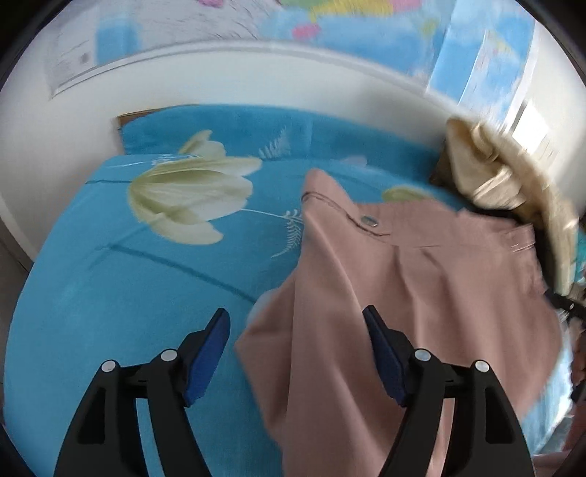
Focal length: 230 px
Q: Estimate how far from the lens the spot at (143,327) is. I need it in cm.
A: about 13.3 centimeters
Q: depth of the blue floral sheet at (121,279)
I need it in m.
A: about 0.149 meters
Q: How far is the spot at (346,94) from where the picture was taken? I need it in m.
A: about 0.277 meters
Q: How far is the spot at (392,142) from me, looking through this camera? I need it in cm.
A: about 32.3 centimeters
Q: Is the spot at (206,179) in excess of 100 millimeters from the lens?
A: yep
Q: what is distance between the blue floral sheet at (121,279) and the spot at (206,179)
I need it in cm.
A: about 14.4 centimeters
